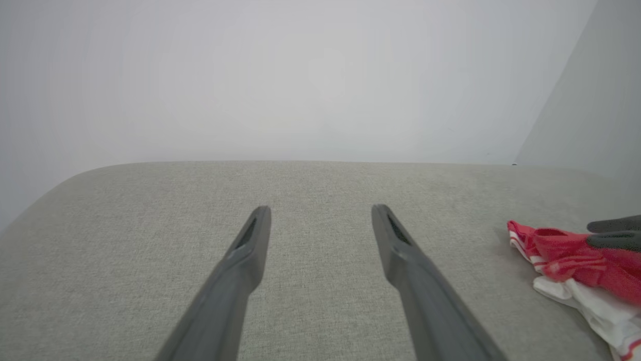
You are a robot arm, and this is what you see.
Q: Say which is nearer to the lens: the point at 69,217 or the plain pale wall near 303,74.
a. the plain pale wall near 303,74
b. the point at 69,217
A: b
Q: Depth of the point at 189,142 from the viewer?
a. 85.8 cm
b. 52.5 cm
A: b
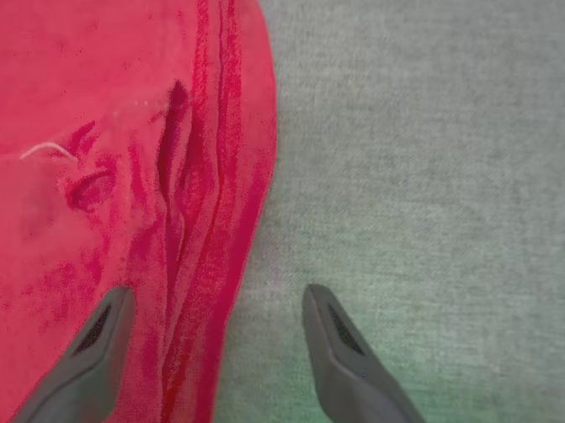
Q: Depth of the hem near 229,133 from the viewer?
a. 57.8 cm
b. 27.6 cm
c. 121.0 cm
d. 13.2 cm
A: d
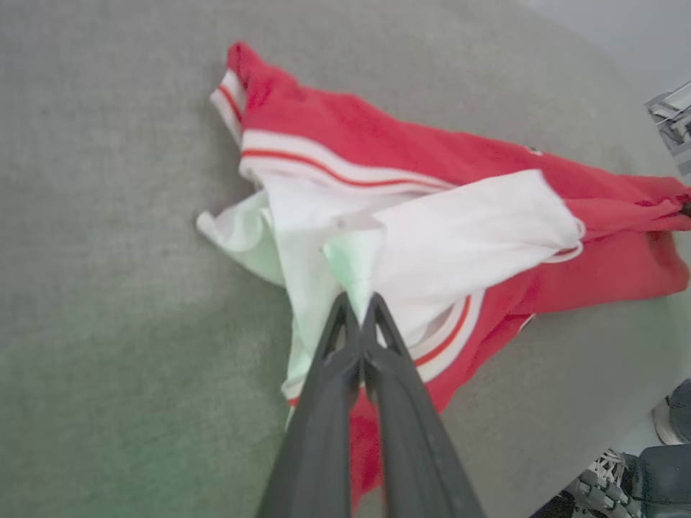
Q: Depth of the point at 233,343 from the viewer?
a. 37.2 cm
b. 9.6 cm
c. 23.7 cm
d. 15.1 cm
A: d
